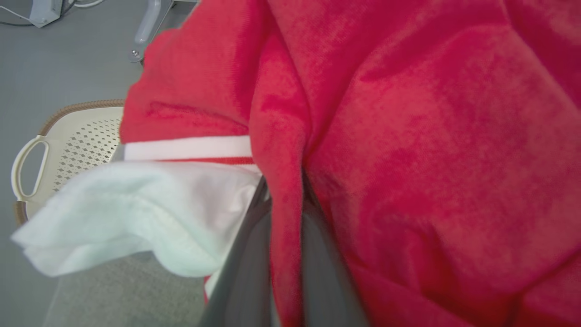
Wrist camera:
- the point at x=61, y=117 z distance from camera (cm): 43
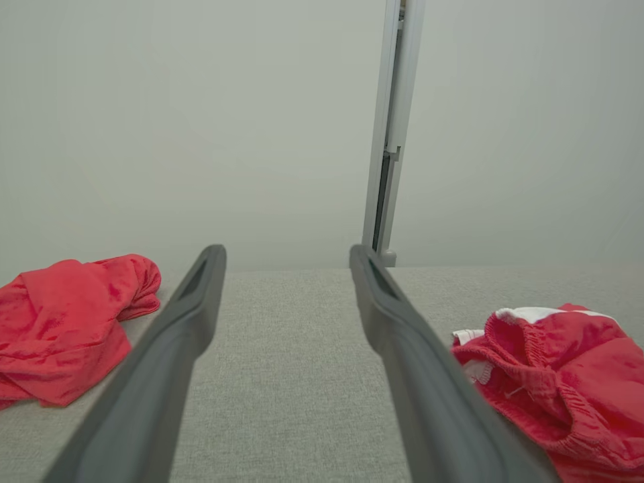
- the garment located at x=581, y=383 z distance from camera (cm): 24
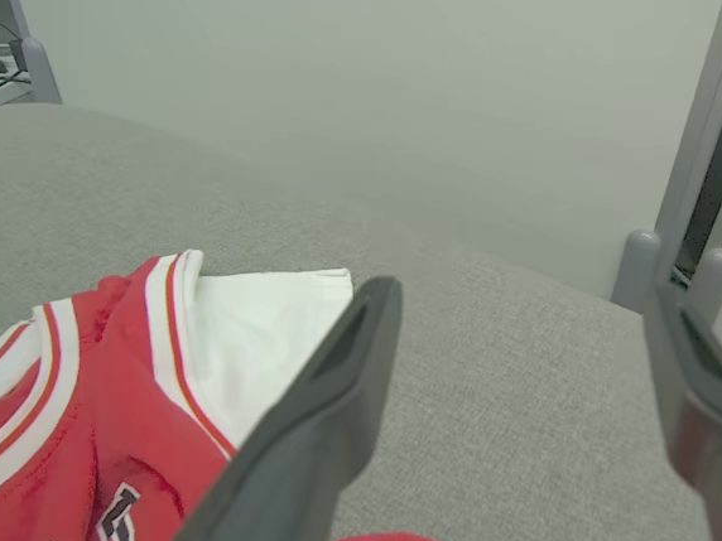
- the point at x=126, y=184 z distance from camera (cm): 49
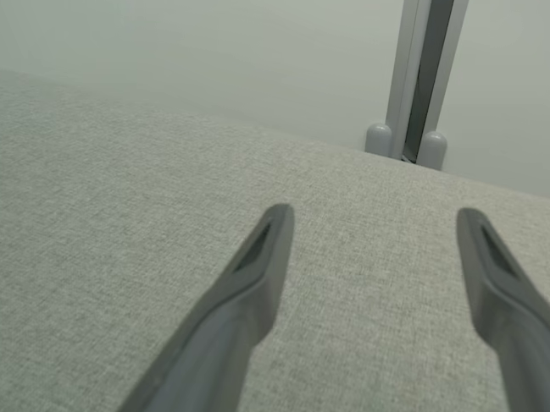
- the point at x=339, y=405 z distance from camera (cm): 14
